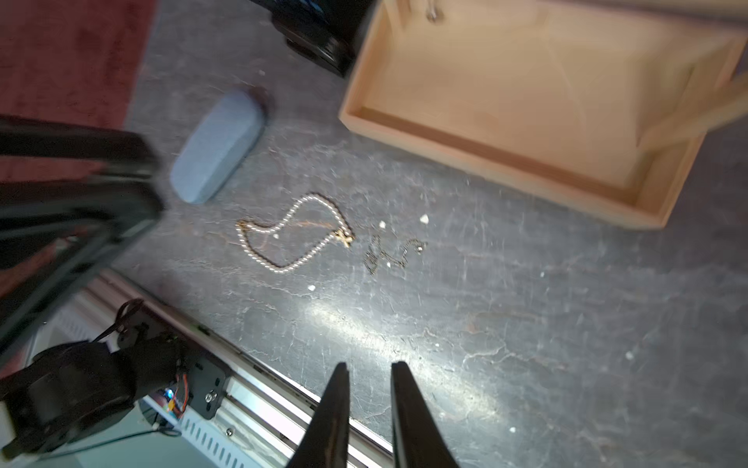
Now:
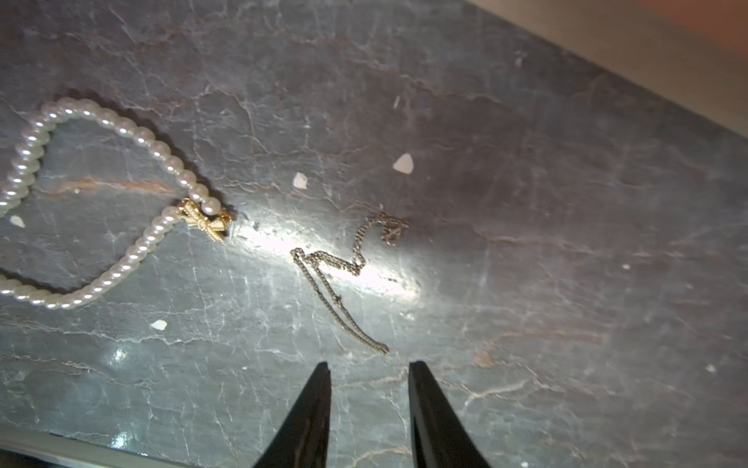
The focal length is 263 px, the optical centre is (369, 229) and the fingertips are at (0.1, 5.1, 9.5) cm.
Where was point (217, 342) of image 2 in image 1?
[334, 300]
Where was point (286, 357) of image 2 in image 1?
[364, 313]
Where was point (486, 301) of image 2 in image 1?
[467, 289]
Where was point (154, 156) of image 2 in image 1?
[332, 213]
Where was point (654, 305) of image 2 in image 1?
[568, 301]
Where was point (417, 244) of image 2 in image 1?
[431, 255]
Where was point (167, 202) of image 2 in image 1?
[330, 231]
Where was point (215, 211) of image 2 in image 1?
[349, 234]
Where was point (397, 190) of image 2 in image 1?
[421, 229]
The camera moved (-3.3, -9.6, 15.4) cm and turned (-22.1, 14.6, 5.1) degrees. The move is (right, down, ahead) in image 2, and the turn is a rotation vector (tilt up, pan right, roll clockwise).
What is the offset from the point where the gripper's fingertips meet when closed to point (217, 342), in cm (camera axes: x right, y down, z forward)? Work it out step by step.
Same point in image 1: (334, 300)
Lens distortion: small
Corrected for the turn = (334, 300) rotated by (22.1, -14.6, -5.1) degrees = (266, 204)
Disparity in y = 204 - 342 = -138 px
Pixels from centre = 204 - 229 = -25 px
Depth = (focal length * move down - pixels from centre * move ahead) / disparity = (263 * (-9.6) - (-25) * 15.4) / (-138) = (-2524.8 - (-385)) / (-138) = -2139.8 / (-138) = 15.5 cm
Right of the camera ~ -8.9 cm
Down from the camera ~ 6.2 cm
Offset = (right, down, depth) - fingertips = (-8.9, 6.2, 15.5) - (0.1, 5.1, 9.5) = (-9.0, 1.1, 6.0) cm
Would the fingertips close on that exact spot? no
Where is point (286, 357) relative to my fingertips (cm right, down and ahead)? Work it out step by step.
Same point in image 1: (364, 313)
Lens distortion: small
Corrected for the turn = (364, 313) rotated by (22.1, -14.6, -5.1) degrees = (299, 213)
Disparity in y = 213 - 357 = -144 px
Pixels from centre = 213 - 229 = -16 px
Depth = (focal length * move down - pixels from centre * move ahead) / disparity = (263 * (-9.6) - (-16) * 15.4) / (-144) = (-2524.8 - (-246.4)) / (-144) = -2278.4 / (-144) = 15.8 cm
Right of the camera ~ -5.0 cm
Down from the camera ~ 7.2 cm
Offset = (right, down, depth) - fingertips = (-5.0, 7.2, 15.8) - (0.1, 5.1, 9.5) = (-5.1, 2.1, 6.3) cm
Would the fingertips close on that exact spot? no
